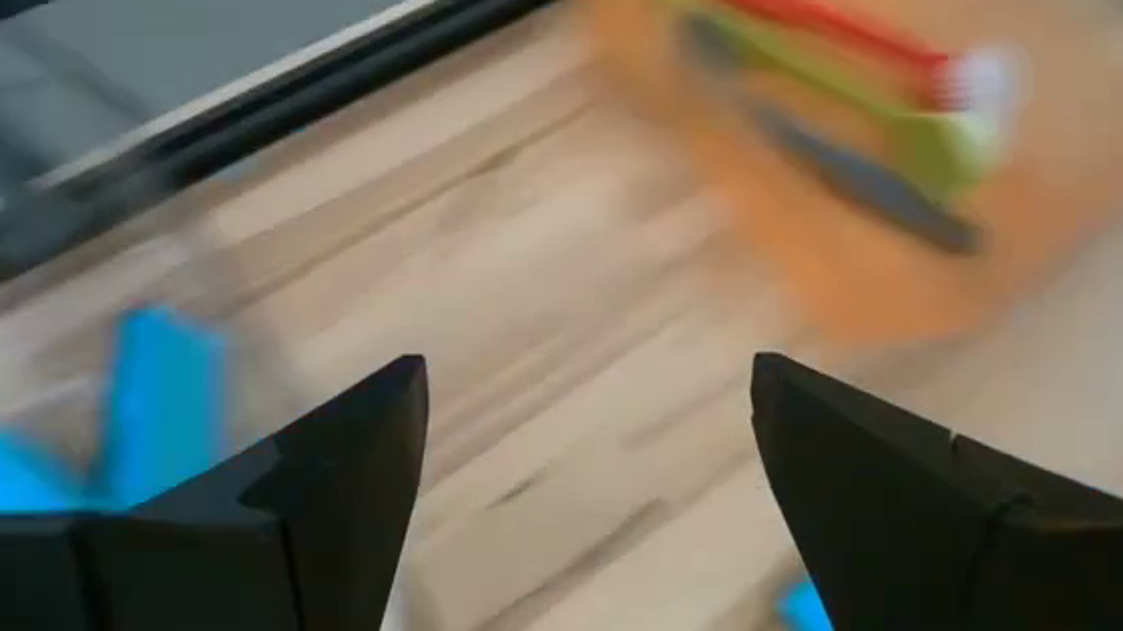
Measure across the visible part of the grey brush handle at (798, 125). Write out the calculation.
Physical size ≈ 18.8 cm
Edges: (682, 36), (961, 252)
Size in the image = √((961 - 682)² + (252 - 36)²) = 353 px
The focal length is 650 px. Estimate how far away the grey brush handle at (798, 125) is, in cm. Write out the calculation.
Depth = focal length × physical size / size in the image = 650 × 18.8 / 353 = 34.6 cm
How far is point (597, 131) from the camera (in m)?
0.339
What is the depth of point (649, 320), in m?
0.311
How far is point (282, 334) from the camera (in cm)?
29.1
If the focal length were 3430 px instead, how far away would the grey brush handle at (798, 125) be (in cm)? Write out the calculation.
Depth = focal length × physical size / size in the image = 3430 × 18.8 / 353 = 182.7 cm
